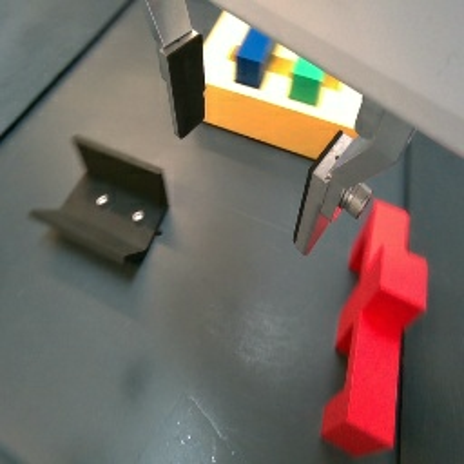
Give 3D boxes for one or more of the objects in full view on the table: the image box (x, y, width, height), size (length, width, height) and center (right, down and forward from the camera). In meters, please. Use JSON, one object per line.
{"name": "red block", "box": [323, 201, 105, 256], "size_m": [0.155, 0.034, 0.100], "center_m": [0.118, 0.053, 0.241]}
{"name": "black metal bracket", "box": [33, 136, 136, 127], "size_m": [0.120, 0.088, 0.046], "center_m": [-0.145, -0.021, 0.318]}

